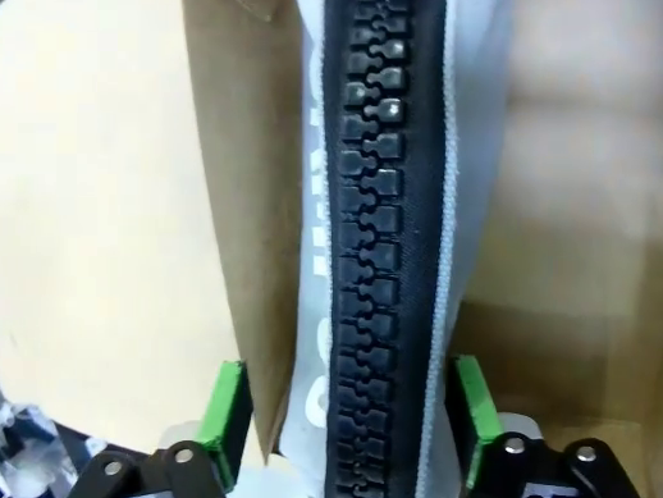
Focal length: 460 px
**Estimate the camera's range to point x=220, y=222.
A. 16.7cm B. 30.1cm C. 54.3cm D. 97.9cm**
A

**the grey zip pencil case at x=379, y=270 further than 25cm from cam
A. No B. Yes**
A

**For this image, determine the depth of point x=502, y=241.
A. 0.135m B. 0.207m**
B

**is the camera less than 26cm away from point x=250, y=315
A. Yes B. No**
A

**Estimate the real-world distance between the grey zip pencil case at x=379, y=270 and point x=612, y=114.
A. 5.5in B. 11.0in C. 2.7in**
A

